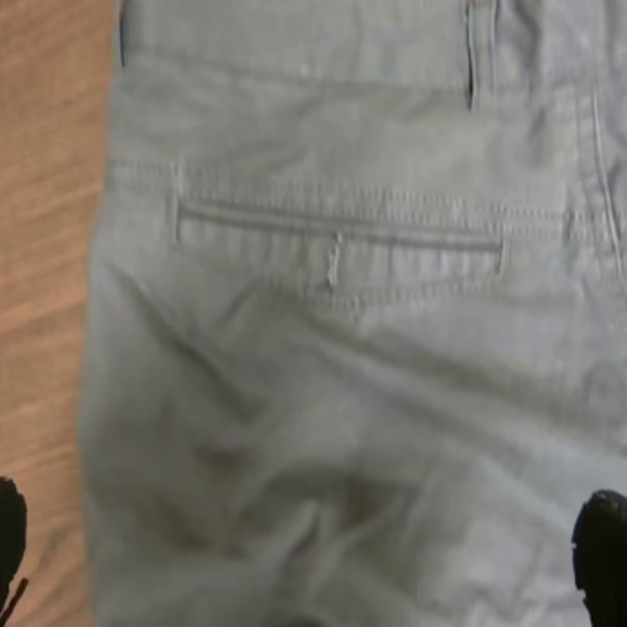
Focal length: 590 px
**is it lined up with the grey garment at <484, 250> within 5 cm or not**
no

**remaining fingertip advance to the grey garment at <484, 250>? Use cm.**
about 16.1 cm

